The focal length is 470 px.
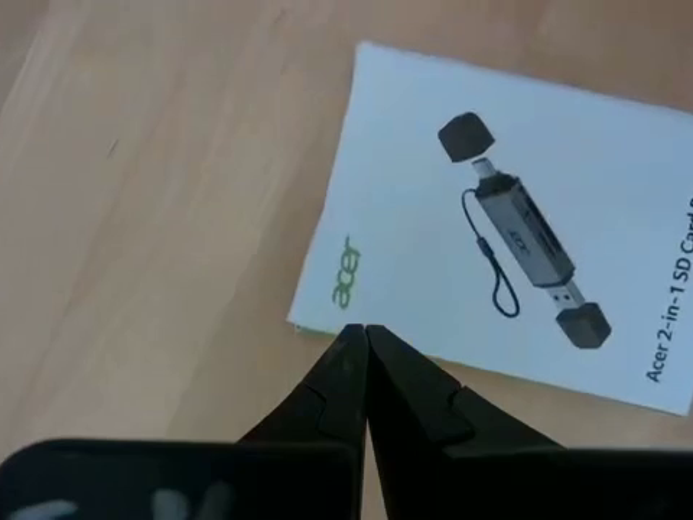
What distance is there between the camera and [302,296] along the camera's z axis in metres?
0.139

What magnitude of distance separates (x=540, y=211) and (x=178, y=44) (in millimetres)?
117

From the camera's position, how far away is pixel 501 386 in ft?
0.482

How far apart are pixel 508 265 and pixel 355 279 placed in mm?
43

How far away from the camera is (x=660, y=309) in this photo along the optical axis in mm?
136

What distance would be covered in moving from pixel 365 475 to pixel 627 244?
0.101m

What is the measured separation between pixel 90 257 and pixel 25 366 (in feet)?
0.130

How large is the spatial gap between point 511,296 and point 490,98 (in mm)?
58

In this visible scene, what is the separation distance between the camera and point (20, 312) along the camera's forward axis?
135 millimetres

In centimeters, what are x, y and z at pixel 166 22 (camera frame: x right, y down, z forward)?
(-5.4, -7.2, 13.7)

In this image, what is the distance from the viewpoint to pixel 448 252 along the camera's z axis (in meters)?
0.137

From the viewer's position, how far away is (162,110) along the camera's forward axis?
13.7cm

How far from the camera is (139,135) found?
0.137 metres

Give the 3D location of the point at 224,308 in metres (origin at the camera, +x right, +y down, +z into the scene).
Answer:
(-0.037, 0.015, 0.140)

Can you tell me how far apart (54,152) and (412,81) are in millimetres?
110

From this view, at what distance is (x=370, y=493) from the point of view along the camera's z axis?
0.145m

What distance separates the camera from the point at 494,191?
137 mm

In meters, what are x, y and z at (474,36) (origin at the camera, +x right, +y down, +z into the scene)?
(0.038, -0.067, 0.144)
